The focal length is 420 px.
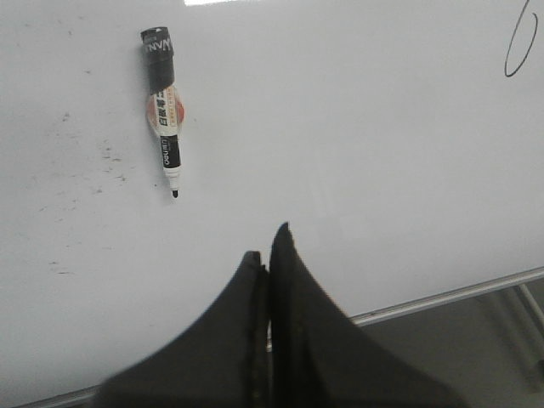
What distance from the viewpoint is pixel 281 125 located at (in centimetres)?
38.2

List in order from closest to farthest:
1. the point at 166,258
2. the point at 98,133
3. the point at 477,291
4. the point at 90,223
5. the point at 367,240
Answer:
the point at 98,133, the point at 90,223, the point at 166,258, the point at 367,240, the point at 477,291

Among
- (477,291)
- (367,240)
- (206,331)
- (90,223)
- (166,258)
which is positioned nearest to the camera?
(206,331)

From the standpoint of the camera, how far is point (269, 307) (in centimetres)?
10.8

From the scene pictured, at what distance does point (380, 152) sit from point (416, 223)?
0.324ft

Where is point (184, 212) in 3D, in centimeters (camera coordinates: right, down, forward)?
(-8.3, 2.5, 39.2)

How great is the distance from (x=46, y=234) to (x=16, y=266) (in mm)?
41

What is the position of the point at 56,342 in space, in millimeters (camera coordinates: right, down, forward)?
(-211, 154, 410)

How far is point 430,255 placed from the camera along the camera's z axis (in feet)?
1.562

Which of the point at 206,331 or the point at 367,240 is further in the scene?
the point at 367,240

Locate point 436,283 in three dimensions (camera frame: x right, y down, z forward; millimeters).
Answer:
(193, 116, 495)

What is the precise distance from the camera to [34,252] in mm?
372

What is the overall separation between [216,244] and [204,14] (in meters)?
0.210

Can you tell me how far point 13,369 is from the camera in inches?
16.15

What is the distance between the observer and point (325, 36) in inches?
14.15

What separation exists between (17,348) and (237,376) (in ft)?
1.432

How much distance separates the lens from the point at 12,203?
1.158 feet

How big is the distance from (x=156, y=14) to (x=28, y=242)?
225 millimetres

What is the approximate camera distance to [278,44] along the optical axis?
35.3cm

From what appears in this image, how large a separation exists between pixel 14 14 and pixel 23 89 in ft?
0.178

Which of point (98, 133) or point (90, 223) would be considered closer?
point (98, 133)

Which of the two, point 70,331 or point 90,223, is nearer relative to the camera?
point 90,223

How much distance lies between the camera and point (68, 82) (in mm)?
328
